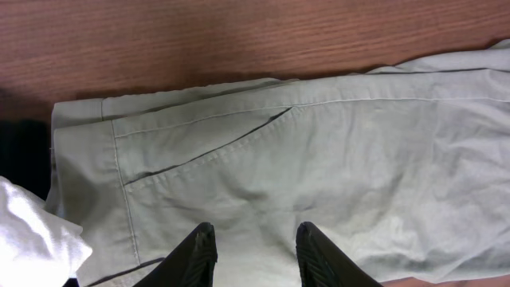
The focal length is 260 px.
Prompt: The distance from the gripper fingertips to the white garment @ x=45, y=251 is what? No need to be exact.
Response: 105mm

